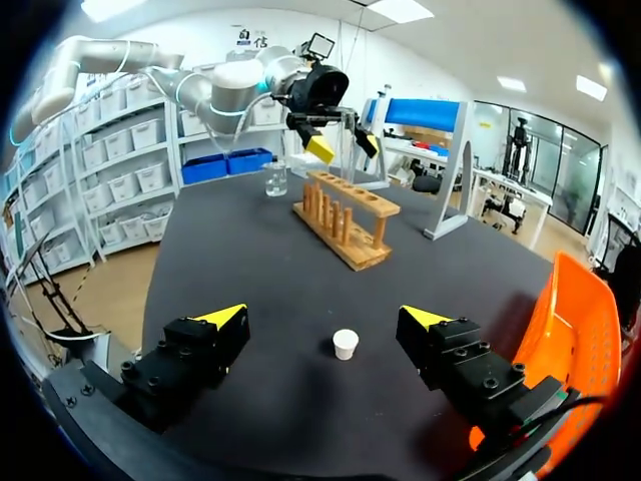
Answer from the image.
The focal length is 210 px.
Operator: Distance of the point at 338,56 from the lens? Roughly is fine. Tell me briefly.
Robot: Close to 2.09 m.
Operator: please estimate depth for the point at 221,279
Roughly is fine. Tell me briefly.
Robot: Close to 0.27 m.
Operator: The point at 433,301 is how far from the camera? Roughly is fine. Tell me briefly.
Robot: Roughly 0.23 m.
